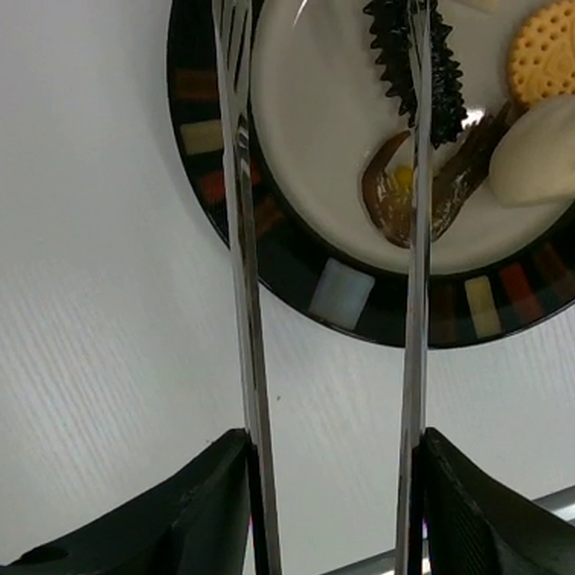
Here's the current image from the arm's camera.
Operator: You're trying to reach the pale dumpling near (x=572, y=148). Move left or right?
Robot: Right.
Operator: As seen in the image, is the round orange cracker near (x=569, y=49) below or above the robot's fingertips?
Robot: Above.
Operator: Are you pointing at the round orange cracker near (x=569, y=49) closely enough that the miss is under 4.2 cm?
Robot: No.
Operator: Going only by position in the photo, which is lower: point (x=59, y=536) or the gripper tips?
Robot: Point (x=59, y=536).
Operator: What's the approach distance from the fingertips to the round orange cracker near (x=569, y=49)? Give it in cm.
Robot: 17.9 cm.
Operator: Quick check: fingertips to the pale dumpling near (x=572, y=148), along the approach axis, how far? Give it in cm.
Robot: 11.8 cm.
